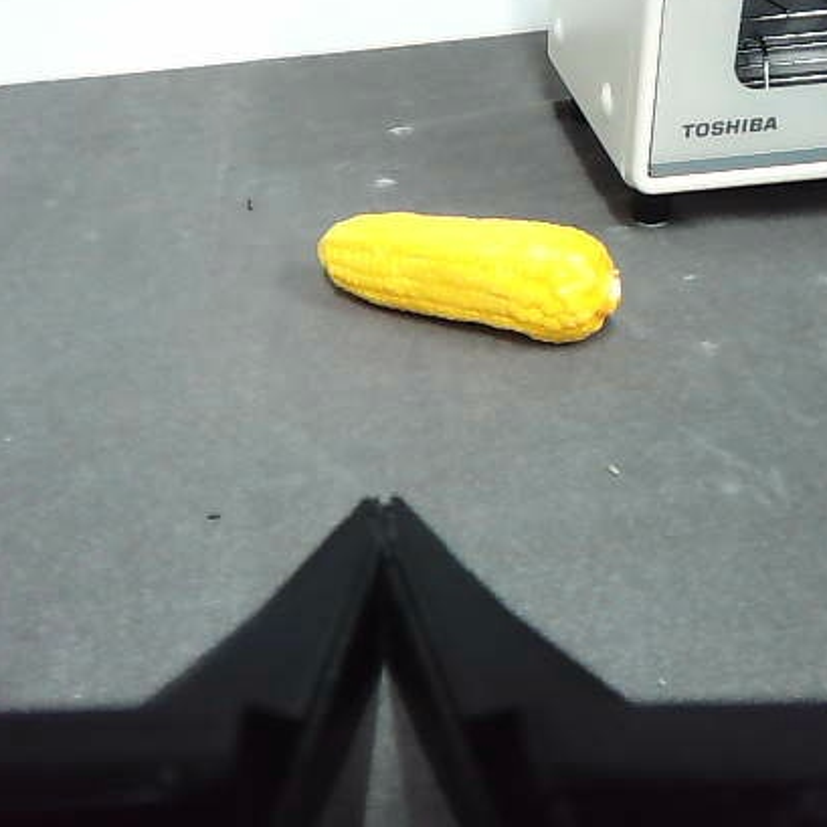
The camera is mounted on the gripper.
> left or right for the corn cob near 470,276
right
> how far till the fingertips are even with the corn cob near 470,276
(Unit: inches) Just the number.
9.4
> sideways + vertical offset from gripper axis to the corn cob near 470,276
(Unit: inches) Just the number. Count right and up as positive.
1.3, -1.2
